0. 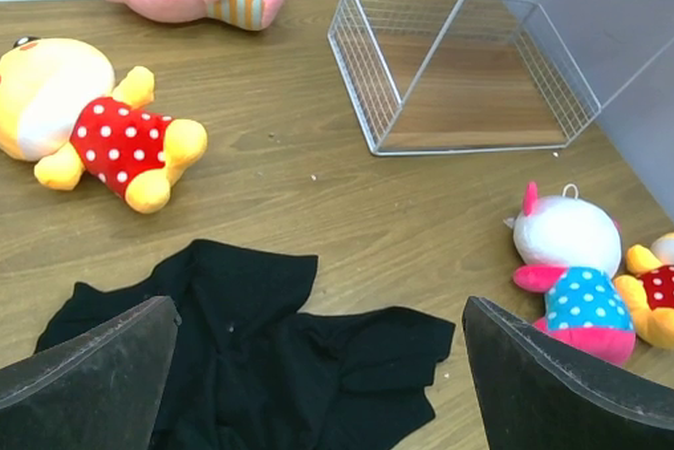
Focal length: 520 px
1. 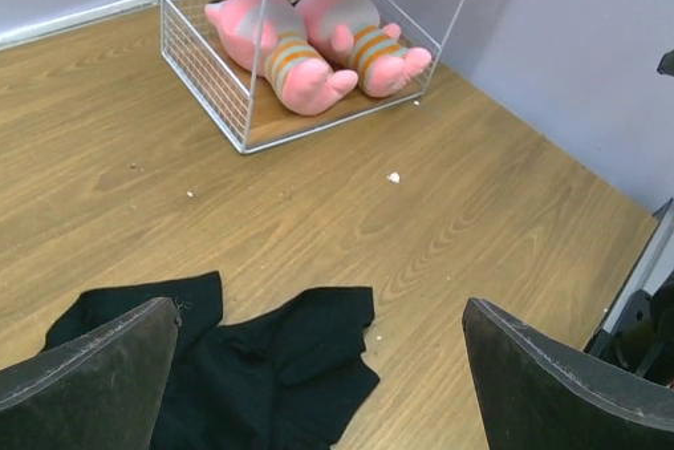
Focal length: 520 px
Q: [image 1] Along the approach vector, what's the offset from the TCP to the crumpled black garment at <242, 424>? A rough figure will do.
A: 0.06 m in the pointing direction.
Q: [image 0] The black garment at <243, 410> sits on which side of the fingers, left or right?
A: Left, I think.
